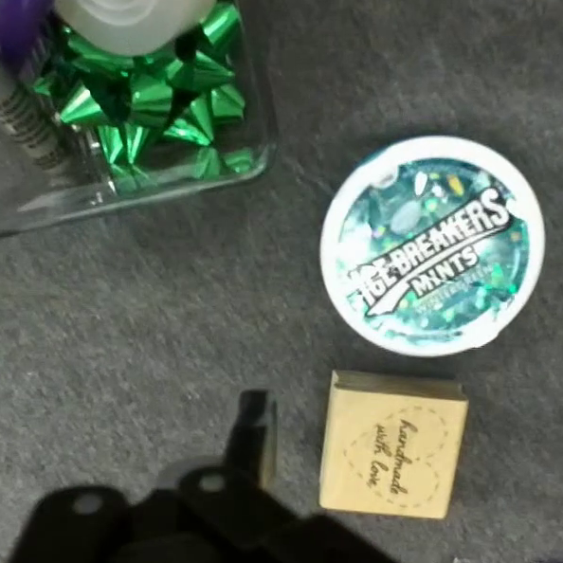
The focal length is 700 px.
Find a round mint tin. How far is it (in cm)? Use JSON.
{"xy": [435, 235], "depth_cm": 23.8}
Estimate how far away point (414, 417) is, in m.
0.259
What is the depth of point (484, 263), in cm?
24.2
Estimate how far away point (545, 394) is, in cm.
28.2
